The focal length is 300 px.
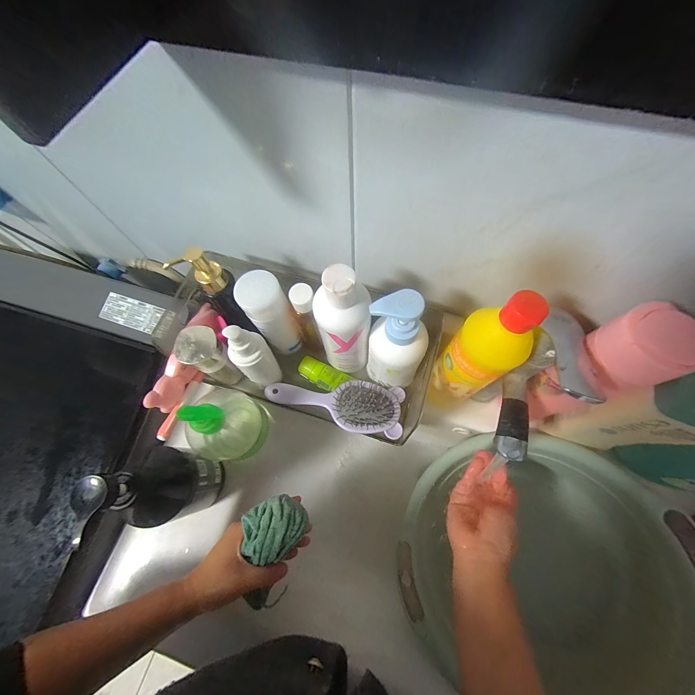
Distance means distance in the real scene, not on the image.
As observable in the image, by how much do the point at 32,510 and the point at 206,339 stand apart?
0.29m

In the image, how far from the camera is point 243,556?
0.31 meters

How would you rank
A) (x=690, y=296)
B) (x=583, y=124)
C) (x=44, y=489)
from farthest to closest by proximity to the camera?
(x=44, y=489) > (x=690, y=296) > (x=583, y=124)

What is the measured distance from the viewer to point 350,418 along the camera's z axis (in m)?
0.38

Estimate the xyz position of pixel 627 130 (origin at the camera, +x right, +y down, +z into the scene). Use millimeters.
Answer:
(165, -128, 177)

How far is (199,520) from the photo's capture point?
0.39 meters

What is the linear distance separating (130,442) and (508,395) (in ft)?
1.46

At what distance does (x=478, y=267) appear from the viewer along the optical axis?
31.6cm

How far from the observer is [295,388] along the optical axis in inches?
16.14

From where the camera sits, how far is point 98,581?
1.189 feet

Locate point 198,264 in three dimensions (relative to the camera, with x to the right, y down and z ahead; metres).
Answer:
(-0.156, -0.087, 0.314)

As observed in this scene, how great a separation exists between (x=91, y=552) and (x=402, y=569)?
0.38 metres

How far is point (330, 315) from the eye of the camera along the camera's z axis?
299 mm

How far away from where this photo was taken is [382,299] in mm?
275

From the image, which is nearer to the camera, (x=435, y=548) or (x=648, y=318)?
(x=648, y=318)

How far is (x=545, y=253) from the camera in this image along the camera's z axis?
276 millimetres

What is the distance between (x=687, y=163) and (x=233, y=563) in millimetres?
480

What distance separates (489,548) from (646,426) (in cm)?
18.4

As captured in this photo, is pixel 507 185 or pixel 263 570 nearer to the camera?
pixel 507 185

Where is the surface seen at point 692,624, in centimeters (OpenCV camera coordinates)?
(33.9, 27.3, 29.6)

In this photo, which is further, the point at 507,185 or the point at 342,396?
the point at 342,396

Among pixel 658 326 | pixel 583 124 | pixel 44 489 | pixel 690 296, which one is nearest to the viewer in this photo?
pixel 583 124

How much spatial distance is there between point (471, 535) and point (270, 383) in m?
0.29
